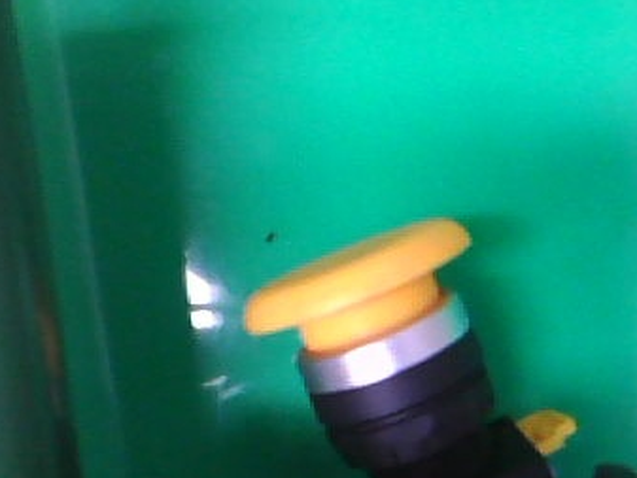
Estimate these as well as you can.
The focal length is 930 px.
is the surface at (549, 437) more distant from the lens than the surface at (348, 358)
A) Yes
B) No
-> A) Yes
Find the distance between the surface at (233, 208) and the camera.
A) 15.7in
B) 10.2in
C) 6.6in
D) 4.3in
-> C) 6.6in
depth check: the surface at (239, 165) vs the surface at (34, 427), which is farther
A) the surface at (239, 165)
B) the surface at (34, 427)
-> A) the surface at (239, 165)
